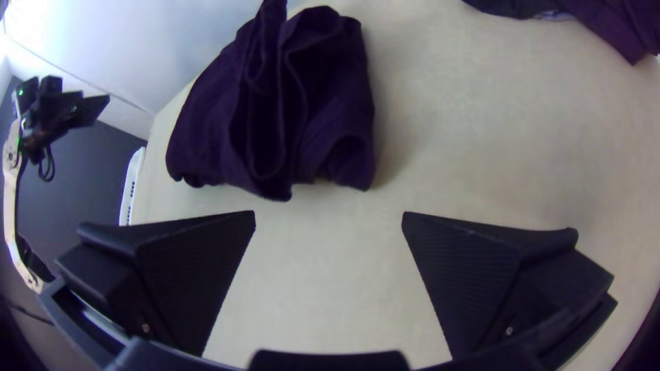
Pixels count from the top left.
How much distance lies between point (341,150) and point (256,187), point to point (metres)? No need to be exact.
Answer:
0.07
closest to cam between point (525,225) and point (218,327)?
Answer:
point (525,225)
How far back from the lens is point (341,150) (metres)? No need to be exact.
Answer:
0.17
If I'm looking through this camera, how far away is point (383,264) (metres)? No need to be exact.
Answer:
0.15
